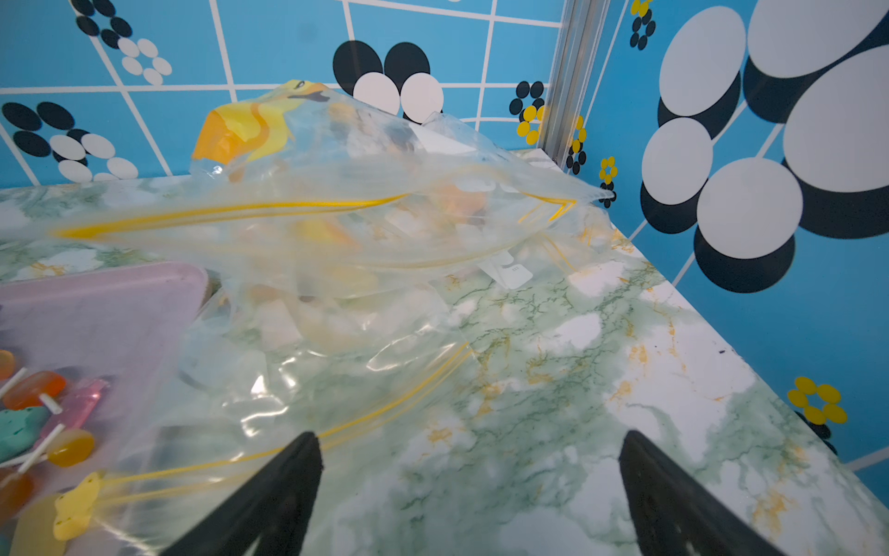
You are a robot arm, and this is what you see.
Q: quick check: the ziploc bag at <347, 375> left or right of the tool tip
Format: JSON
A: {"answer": "left"}
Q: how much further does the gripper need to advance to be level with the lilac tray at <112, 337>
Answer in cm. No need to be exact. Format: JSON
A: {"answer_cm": 9}
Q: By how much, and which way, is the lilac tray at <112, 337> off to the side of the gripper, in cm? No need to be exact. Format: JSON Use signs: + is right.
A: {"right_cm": -22}
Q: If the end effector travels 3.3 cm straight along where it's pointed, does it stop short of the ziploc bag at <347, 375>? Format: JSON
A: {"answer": true}
